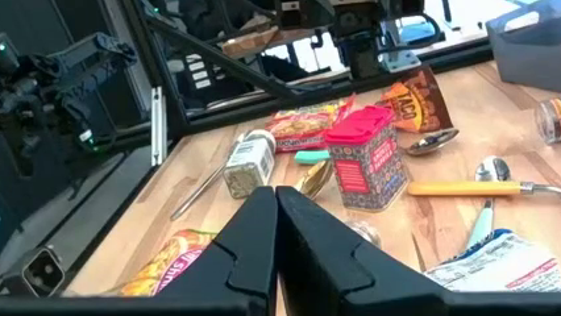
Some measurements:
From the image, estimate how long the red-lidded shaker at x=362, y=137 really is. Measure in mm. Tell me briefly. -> The length of the red-lidded shaker at x=362, y=137 is about 95 millimeters.
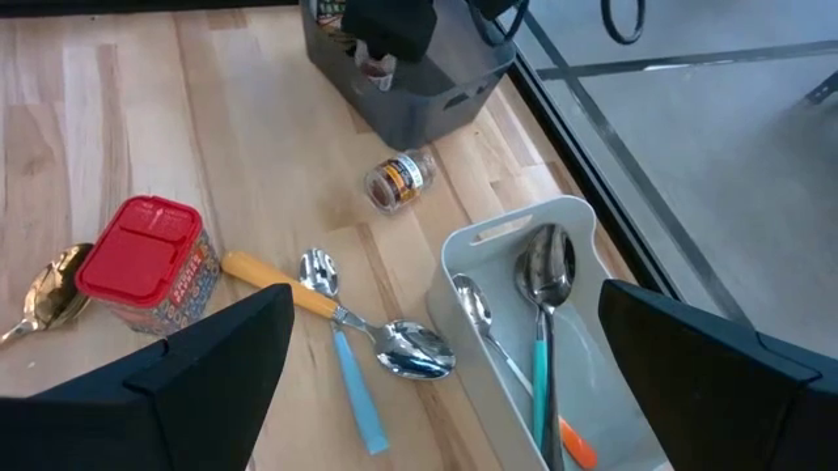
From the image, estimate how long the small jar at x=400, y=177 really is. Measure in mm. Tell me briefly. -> The length of the small jar at x=400, y=177 is about 63 millimeters.
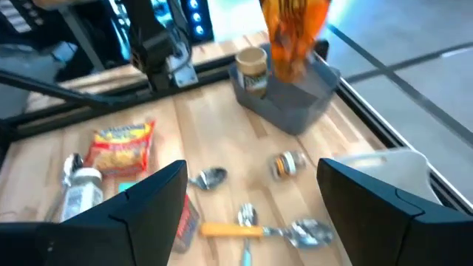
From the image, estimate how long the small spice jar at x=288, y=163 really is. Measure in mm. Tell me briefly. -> The length of the small spice jar at x=288, y=163 is about 61 millimeters.
